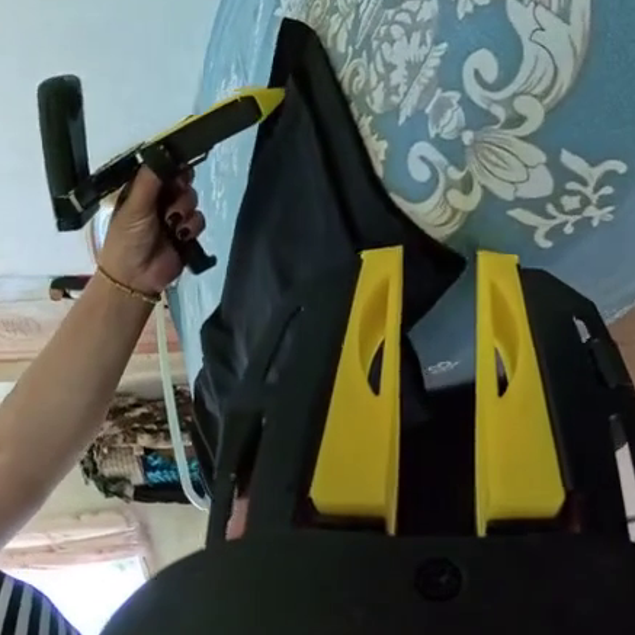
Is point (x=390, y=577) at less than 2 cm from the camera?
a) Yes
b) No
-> b
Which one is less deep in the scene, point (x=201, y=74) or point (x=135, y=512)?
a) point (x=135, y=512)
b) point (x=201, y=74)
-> b
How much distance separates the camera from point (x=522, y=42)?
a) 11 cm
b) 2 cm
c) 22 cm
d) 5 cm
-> a
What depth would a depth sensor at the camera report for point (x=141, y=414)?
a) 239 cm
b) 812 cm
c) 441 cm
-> a
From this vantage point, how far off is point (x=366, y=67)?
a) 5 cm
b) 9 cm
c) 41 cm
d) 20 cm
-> d
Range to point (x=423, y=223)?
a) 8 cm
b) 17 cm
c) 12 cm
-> b
